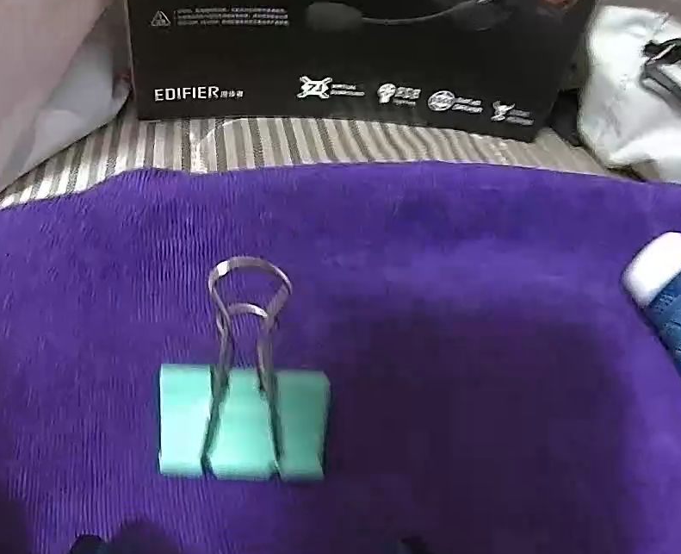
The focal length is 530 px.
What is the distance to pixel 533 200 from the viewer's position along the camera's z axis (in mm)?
187

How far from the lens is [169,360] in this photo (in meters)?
0.141

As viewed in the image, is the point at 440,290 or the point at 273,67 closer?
the point at 440,290

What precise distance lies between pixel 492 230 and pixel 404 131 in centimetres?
9.3

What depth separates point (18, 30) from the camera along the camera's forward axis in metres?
0.145

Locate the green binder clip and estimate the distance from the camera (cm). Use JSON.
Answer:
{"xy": [242, 422], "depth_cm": 12.1}

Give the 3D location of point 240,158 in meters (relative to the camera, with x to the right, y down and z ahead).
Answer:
(-0.041, -0.052, 0.222)

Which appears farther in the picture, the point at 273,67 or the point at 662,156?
the point at 662,156

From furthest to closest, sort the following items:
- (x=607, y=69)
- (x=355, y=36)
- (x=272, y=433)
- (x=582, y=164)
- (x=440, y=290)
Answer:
(x=582, y=164) > (x=607, y=69) > (x=355, y=36) > (x=440, y=290) > (x=272, y=433)

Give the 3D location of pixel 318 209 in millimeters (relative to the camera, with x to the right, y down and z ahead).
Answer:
(-6, -21, 162)

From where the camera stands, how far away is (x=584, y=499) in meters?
0.140

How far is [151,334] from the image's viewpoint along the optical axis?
0.143m

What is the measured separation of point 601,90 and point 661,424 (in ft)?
0.605

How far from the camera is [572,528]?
0.133 meters

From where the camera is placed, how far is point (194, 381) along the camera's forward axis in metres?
0.119

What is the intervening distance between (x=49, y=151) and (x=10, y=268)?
0.299ft

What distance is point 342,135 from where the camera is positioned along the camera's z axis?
24.6cm

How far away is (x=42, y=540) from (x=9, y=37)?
16.0 centimetres
